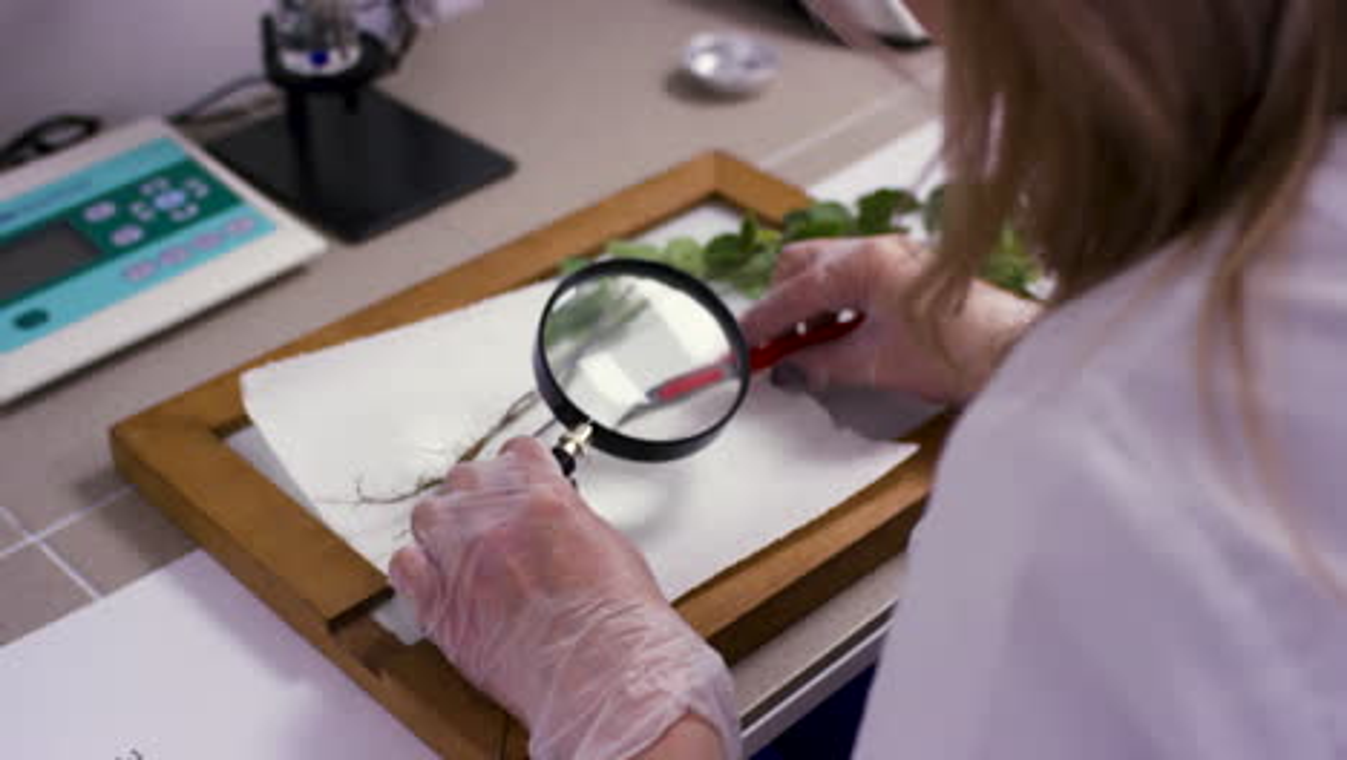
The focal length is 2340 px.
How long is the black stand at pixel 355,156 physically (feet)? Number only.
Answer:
0.6
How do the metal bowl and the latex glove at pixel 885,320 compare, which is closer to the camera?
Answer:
latex glove
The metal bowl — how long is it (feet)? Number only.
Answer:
0.2
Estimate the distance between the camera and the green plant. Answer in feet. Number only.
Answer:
4.4
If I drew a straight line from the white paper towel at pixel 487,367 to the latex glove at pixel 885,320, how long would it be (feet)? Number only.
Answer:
0.7
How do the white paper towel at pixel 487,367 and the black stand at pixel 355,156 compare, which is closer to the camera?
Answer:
white paper towel
